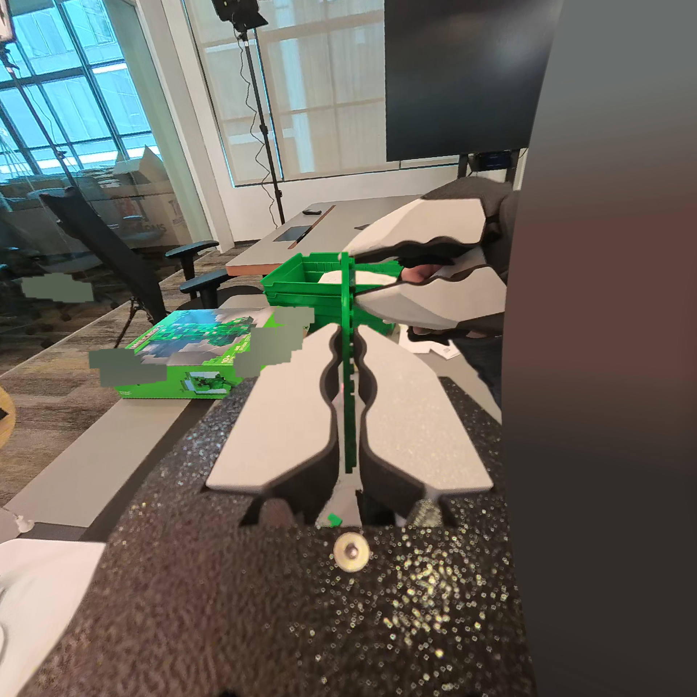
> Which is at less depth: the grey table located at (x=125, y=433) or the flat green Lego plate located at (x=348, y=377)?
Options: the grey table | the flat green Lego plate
the flat green Lego plate
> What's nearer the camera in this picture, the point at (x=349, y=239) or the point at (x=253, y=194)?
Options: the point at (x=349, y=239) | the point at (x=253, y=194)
the point at (x=349, y=239)
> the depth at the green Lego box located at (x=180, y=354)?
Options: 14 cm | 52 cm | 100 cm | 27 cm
52 cm
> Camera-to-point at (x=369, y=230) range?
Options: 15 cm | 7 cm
15 cm
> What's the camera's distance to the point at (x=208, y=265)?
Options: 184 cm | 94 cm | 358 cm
358 cm
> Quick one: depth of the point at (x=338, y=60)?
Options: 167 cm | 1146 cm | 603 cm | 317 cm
317 cm
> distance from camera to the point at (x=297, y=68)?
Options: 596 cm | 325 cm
325 cm
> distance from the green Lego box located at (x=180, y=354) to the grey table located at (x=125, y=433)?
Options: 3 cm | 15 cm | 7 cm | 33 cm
15 cm
